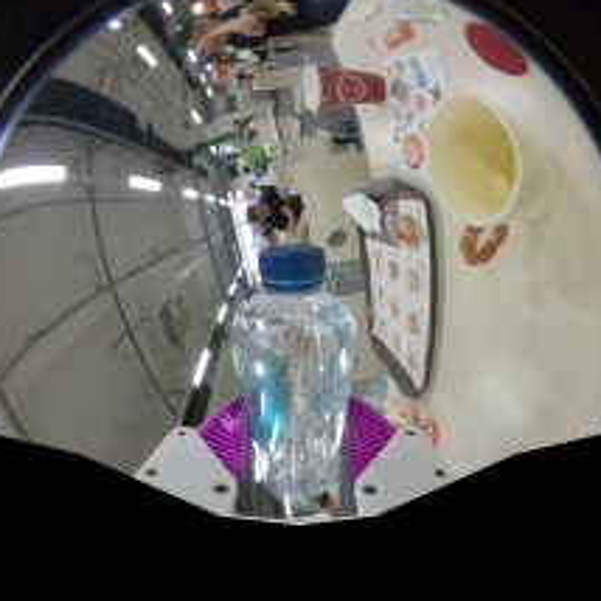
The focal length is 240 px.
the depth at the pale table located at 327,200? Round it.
0.7 meters

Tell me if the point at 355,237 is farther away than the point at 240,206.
no

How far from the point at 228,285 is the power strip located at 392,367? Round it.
power strip not visible

